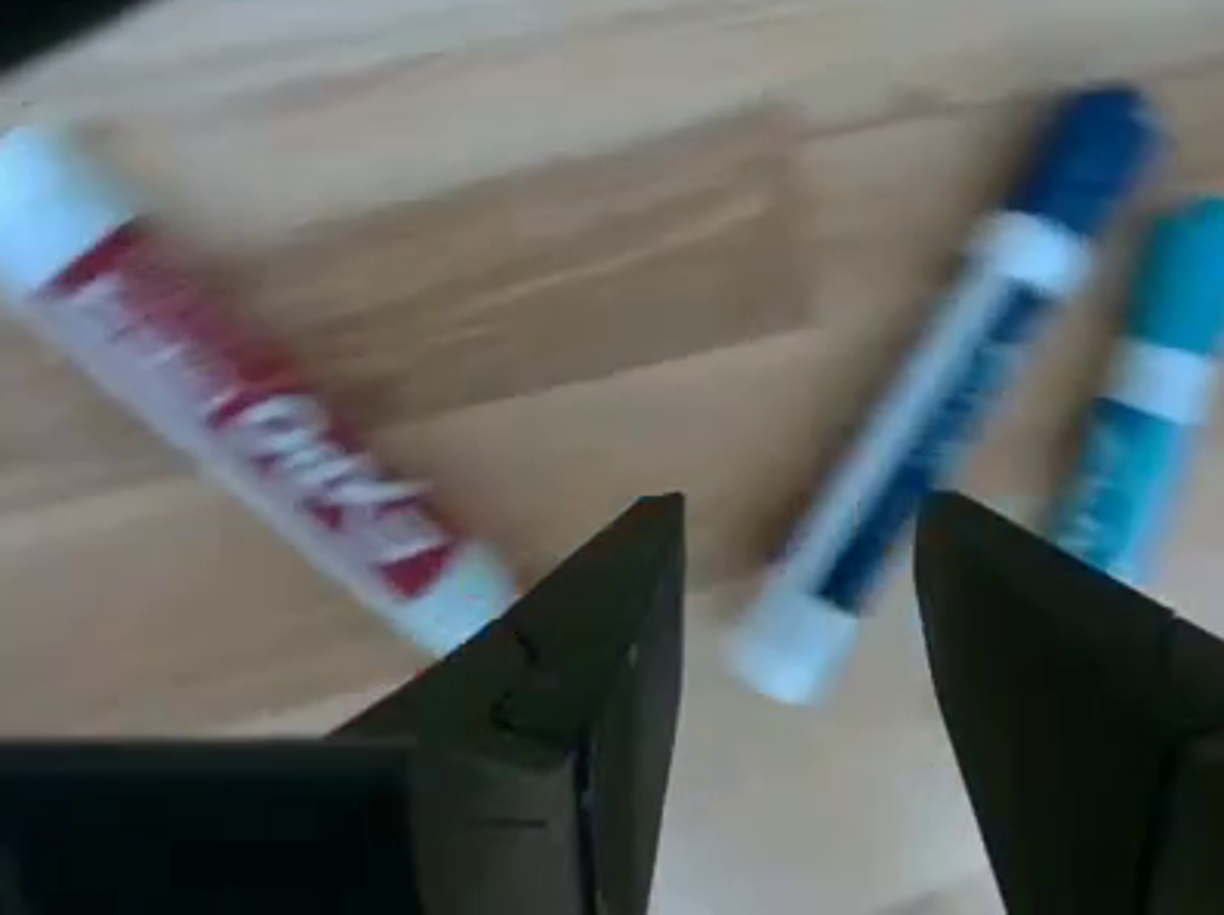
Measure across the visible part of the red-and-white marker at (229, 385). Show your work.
Physical size ≈ 2.0 cm
Endpoints: (170, 445), (272, 343)
Apparent size = √((272 - 170)² + (445 - 343)²) = 144 px
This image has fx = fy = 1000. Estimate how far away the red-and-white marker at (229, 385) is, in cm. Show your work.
Depth = focal length · physical size / apparent size = 1000 · 2.0 / 144 = 13.9 cm
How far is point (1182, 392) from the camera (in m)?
0.187
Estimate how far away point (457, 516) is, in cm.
16.7
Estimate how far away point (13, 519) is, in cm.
14.6
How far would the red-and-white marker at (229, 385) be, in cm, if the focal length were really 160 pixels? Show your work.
Depth = focal length · physical size / apparent size = 160 · 2.0 / 144 = 2.2 cm
